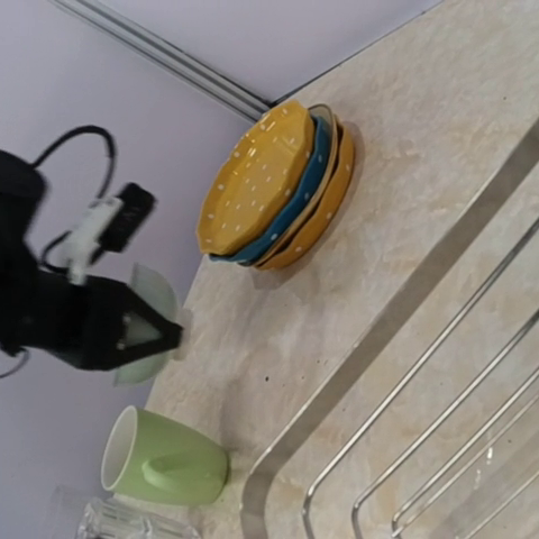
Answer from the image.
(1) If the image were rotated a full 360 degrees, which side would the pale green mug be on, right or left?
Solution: left
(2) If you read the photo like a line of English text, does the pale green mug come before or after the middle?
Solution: before
